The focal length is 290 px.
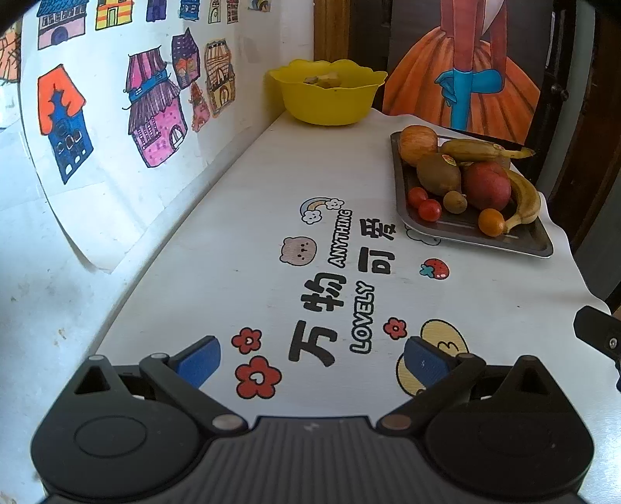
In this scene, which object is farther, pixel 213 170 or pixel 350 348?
pixel 213 170

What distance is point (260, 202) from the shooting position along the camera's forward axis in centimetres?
31.9

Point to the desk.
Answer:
(241, 217)

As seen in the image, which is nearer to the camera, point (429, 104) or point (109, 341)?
point (109, 341)

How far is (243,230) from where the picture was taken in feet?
0.929

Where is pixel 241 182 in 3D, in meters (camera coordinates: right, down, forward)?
(-0.091, -0.111, 0.350)

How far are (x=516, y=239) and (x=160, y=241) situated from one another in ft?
1.316

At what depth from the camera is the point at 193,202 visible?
0.321 m

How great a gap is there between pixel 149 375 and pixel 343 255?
0.682ft

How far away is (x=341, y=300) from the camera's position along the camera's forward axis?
0.225 m

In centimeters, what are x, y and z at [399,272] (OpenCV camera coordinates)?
(7.7, 0.3, 24.7)

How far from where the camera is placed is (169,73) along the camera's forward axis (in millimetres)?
204

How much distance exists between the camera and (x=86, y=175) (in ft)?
0.499

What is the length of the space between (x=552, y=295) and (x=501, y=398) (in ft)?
0.856

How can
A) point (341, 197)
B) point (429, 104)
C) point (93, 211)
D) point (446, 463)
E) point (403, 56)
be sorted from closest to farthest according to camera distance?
point (446, 463)
point (93, 211)
point (341, 197)
point (403, 56)
point (429, 104)

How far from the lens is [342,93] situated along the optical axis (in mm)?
403

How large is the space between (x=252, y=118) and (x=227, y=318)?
36.7 centimetres

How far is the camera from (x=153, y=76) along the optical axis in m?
0.186
